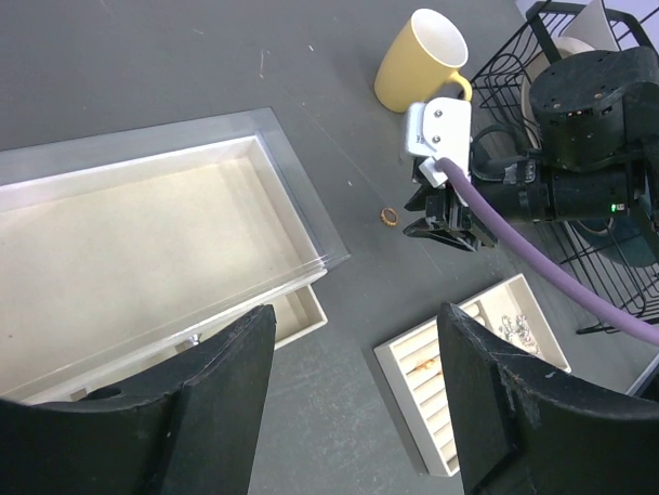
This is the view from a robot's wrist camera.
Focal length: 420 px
Q: Is the yellow mug near (400, 83) positioned to the left or right of the gripper in this frame? Tell me briefly.
A: Right for the yellow mug near (400, 83).
Q: How much does the wrist need to advance for the fingertips to be even with the yellow mug near (400, 83)? Tell me briefly.
A: I'd say 409 millimeters.
